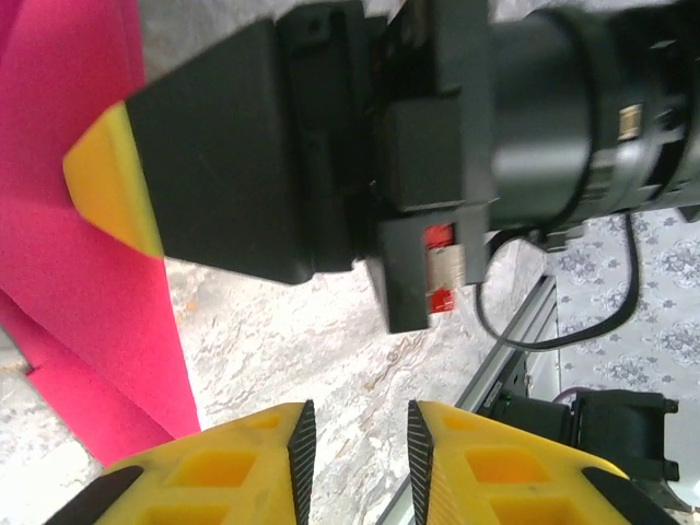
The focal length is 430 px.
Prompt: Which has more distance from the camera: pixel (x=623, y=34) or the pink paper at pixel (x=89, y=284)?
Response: the pink paper at pixel (x=89, y=284)

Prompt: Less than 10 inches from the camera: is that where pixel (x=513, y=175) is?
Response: yes

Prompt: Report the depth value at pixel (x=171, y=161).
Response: 4 inches

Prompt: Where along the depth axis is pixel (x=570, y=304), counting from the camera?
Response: 26 inches

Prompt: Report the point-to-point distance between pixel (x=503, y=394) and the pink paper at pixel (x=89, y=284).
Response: 15 inches

